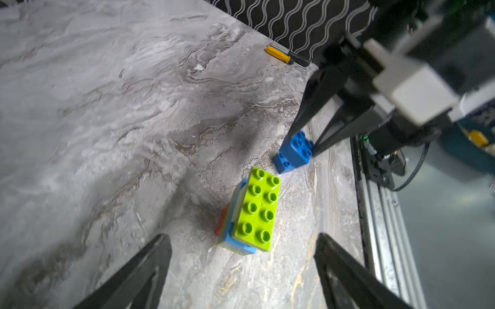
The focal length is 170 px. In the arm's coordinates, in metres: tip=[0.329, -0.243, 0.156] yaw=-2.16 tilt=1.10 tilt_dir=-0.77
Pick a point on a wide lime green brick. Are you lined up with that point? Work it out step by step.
Wide lime green brick: pixel (255, 213)
Spot straight below the gripper: (202, 260)
Error right in the image ≈ 0.025 m
Error up in the image ≈ 0.027 m
Image right, in the arm's axes = (cos(yaw), sin(yaw)) = (cos(-2.16), sin(-2.16)) = (-0.556, -0.831)
Image up, in the arm's axes = (-sin(yaw), cos(yaw)) = (0.831, -0.556)
Move = error right × image right + error up × image up = 0.025 × (-0.556, -0.831) + 0.027 × (0.831, -0.556) = (0.009, -0.036) m
Goal = tip + move = (0.329, -0.243) + (0.009, -0.036) = (0.338, -0.279) m
Length of the move = √(0.009² + (-0.036)²) = 0.037 m
Lined up (within 0.02 m)? 0.037 ≥ 0.02, so no
